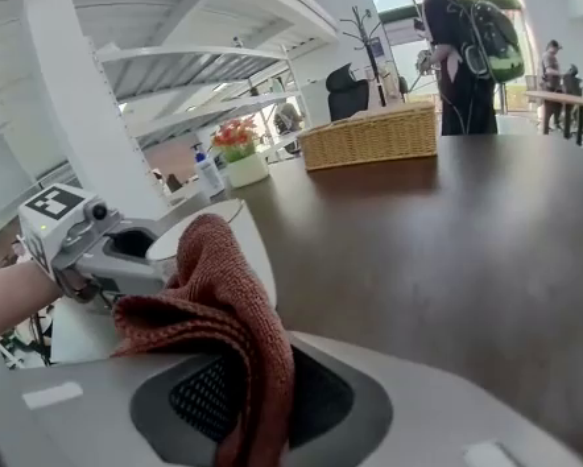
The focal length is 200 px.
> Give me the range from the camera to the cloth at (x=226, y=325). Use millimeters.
Roughly 80 millimeters
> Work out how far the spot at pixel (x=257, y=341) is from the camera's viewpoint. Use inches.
Roughly 3 inches
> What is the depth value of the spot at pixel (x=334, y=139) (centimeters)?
Roughly 43 centimeters
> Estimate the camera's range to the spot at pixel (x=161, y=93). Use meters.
Roughly 1.31 meters
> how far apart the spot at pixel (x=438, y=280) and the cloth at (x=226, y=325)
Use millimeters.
Roughly 165 millimeters
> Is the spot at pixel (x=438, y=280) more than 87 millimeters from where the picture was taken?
Yes
